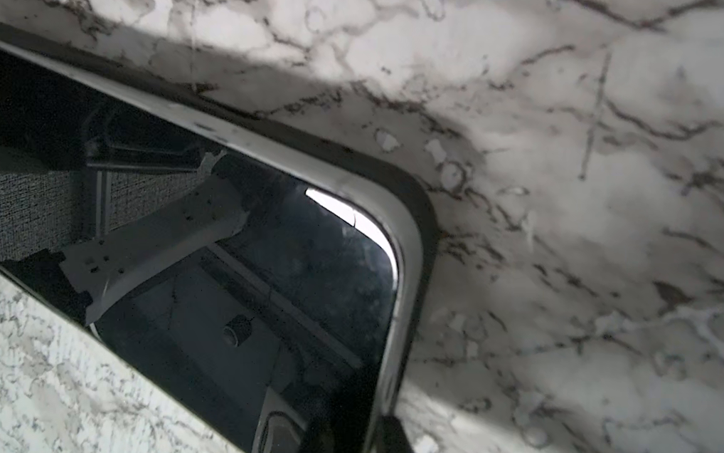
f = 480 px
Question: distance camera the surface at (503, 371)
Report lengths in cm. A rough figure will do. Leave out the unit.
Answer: 10

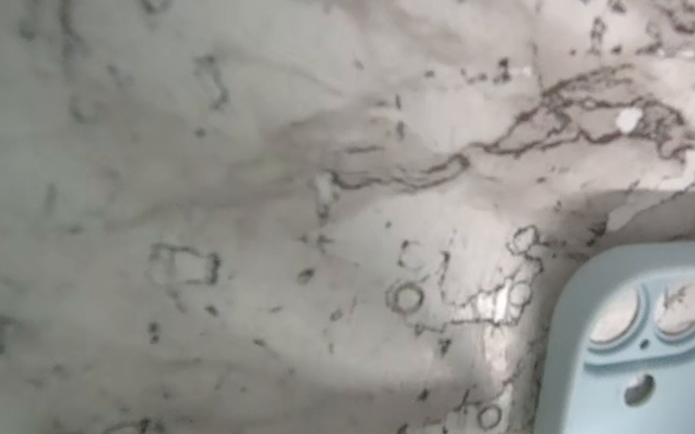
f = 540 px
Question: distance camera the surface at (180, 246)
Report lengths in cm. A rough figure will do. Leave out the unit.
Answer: 8

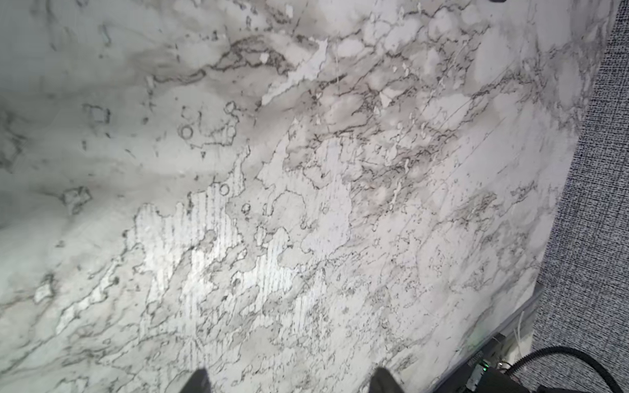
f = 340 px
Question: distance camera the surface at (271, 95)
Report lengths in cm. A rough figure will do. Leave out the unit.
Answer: 16

